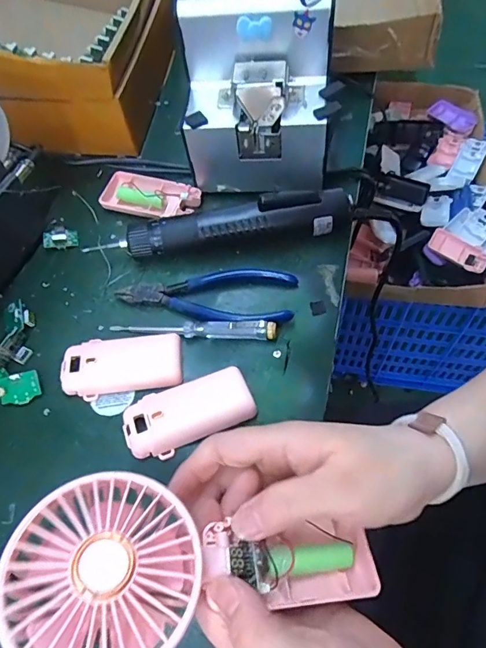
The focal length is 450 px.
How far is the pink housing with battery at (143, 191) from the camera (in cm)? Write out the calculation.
Edges: (104, 188), (199, 206)
Real span across the line of sight: about 9.5 cm
Span in pixels = sqrt((199 - 104)^2 + (206 - 188)^2) = 97 px
Distance = focal length * real span / span in pixels = 450 * 9.5 / 97 = 44.1 cm
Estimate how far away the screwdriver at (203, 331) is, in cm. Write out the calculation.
Edges: (110, 330), (277, 330)
Real span across the line of sight: about 13.7 cm
Span in pixels = 277 - 110 = 167 px
Distance = focal length * real span / span in pixels = 450 * 13.7 / 167 = 36.9 cm
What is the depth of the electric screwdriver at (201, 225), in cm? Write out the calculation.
Edges: (83, 249), (352, 214)
Real span across the line of sight: about 24.4 cm
Span in pixels = sqrt((352 - 83)^2 + (249 - 214)^2) = 271 px
Distance = focal length * real span / span in pixels = 450 * 24.4 / 271 = 40.5 cm
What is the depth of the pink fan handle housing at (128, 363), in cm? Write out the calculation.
Edges: (59, 378), (181, 355)
Real span across the line of sight: about 9.8 cm
Span in pixels = sqrt((181 - 59)^2 + (378 - 355)^2) = 124 px
Distance = focal length * real span / span in pixels = 450 * 9.8 / 124 = 35.6 cm
